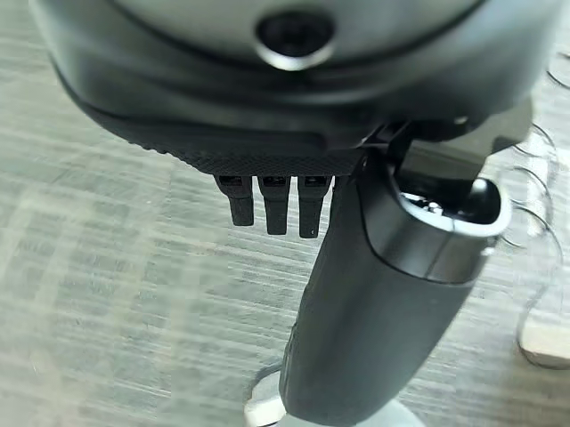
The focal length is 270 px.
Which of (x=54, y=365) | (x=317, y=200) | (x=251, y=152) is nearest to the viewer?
(x=251, y=152)

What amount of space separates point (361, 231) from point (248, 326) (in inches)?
24.60

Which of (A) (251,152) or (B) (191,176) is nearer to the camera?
(A) (251,152)

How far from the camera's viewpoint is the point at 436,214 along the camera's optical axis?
0.06 meters

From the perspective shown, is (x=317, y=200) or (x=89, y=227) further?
(x=89, y=227)

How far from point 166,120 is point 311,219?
0.13m

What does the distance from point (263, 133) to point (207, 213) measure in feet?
2.12

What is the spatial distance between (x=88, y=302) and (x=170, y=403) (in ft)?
0.97

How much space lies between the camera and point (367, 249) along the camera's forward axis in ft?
0.22

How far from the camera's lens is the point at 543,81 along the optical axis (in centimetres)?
82.6

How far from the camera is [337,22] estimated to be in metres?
0.04

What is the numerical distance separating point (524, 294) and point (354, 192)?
86.5cm

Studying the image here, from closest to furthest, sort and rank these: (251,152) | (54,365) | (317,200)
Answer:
(251,152), (317,200), (54,365)

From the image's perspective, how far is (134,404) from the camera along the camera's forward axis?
23.05 inches

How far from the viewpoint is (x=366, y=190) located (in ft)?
0.22

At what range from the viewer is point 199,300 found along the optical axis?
0.63m

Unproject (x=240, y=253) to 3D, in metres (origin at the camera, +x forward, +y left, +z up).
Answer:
(0.658, 0.144, -0.069)

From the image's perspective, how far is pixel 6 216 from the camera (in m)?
0.63

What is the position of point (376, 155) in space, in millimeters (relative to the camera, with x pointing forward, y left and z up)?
(67, -19, 17)

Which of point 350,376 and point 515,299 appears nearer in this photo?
point 350,376

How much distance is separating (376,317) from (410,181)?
0.04 metres

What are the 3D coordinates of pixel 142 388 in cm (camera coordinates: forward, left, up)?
(59.2, 34.6, -36.0)

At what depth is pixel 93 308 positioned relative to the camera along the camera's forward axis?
2.011ft
